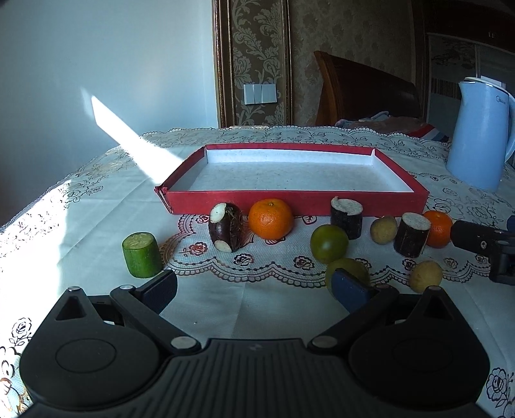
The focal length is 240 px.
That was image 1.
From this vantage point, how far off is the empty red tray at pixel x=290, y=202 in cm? 24.9 cm
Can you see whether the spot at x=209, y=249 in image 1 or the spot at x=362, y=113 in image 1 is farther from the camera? The spot at x=362, y=113 in image 1
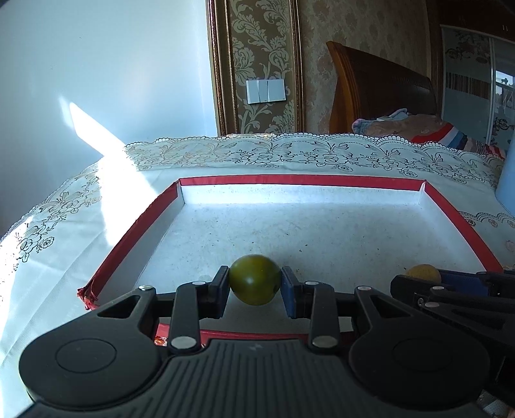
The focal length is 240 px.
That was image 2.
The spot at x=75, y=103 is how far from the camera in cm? 54.1 cm
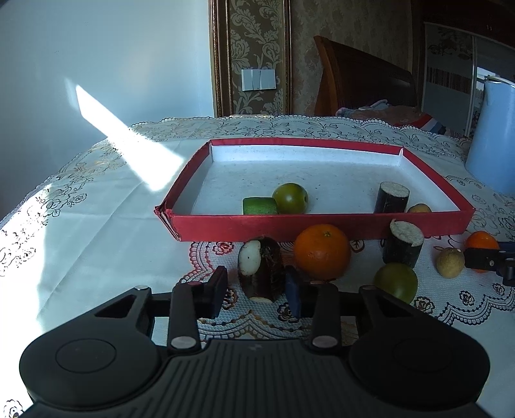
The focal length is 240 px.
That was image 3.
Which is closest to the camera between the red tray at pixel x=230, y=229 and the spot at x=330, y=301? The spot at x=330, y=301
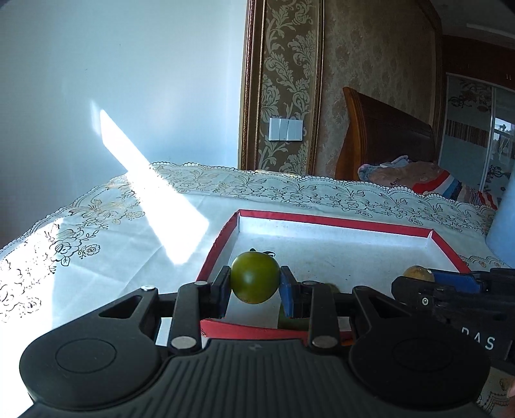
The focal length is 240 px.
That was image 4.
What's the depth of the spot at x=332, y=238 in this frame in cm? 32.9 cm
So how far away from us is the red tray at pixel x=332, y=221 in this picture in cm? 32.6 cm
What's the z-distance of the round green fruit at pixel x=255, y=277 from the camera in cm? 13.4 cm
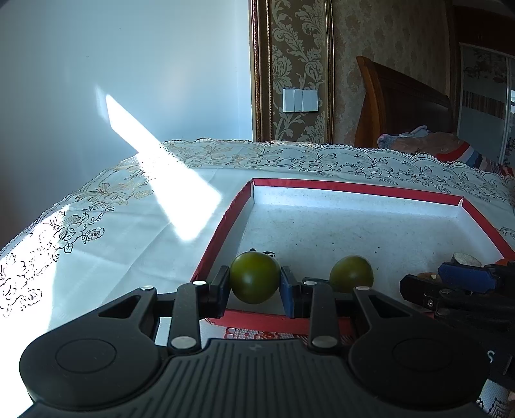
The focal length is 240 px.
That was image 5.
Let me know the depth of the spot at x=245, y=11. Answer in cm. 59.5 cm
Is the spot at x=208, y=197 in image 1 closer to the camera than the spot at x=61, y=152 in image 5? Yes
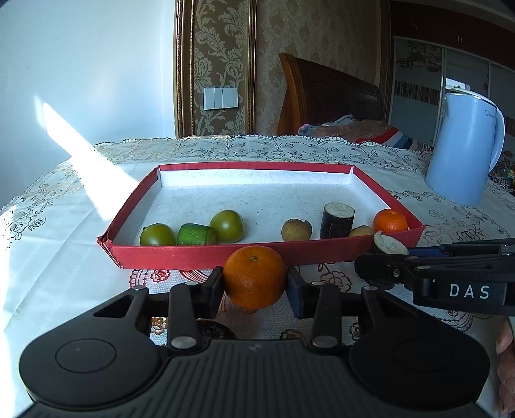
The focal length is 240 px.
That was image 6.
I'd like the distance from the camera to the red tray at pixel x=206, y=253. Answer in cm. 18.7 cm
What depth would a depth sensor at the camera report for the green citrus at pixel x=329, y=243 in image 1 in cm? 18.8 cm
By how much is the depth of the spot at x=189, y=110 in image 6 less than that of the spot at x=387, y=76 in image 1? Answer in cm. 71.9 cm
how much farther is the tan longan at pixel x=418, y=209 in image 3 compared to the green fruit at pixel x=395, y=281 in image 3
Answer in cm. 6.5 cm
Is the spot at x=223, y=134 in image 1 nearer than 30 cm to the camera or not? No
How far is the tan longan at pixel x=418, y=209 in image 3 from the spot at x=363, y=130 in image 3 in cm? 40.7 cm
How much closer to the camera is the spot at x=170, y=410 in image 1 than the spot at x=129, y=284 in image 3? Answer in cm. 13.0 cm
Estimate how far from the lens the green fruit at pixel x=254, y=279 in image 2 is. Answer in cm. 13.4 cm
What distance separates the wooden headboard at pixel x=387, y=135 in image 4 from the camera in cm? 130.0 cm
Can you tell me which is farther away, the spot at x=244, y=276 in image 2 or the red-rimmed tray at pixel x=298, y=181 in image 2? The red-rimmed tray at pixel x=298, y=181 in image 2
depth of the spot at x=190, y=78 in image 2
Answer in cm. 70.3 cm
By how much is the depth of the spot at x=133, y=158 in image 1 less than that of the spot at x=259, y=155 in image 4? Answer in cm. 40.6 cm
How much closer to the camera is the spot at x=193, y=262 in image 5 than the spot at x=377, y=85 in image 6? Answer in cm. 198.9 cm
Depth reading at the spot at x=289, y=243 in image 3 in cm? 19.6 cm
